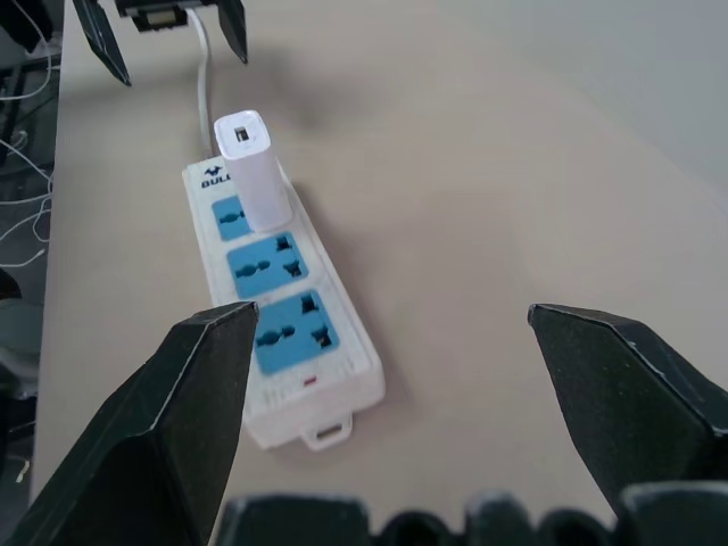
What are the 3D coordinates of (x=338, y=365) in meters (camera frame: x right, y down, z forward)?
(-0.008, 0.038, 0.184)

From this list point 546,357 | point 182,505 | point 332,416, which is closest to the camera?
point 182,505

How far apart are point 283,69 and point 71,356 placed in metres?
0.286

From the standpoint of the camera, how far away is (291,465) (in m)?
0.190

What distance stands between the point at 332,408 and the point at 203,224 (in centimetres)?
12.3

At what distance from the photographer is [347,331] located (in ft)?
0.637

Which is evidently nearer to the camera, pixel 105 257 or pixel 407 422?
pixel 407 422

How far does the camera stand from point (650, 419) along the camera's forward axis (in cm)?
6.5

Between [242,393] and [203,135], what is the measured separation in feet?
0.975

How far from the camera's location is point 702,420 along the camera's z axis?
2.26 inches

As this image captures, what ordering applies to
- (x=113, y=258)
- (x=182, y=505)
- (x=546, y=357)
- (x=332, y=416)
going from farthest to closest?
1. (x=113, y=258)
2. (x=332, y=416)
3. (x=546, y=357)
4. (x=182, y=505)

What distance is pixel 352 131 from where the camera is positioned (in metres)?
0.336

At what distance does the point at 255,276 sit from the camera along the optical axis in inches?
8.54

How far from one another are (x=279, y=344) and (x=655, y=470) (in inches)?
5.79

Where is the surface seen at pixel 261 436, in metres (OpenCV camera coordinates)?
(-0.039, 0.066, 0.181)

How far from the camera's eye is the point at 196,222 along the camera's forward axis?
24.4 centimetres

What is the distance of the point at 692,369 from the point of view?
0.215 ft

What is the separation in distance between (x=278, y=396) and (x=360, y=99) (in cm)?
26.6

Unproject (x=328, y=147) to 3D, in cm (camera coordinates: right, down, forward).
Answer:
(-2.1, -9.1, 32.5)

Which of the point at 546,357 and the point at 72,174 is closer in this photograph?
the point at 546,357

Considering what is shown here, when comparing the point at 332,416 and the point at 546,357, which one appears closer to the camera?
the point at 546,357

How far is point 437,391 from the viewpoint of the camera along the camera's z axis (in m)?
0.205
